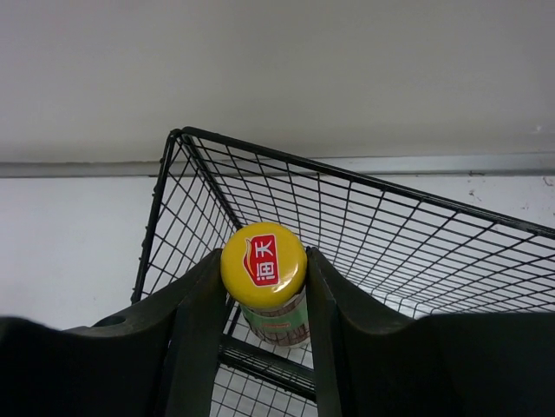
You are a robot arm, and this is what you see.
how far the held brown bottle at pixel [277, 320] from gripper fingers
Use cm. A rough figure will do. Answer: 3
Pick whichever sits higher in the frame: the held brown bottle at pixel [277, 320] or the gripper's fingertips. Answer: the gripper's fingertips
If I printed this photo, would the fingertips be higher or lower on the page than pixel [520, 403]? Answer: higher
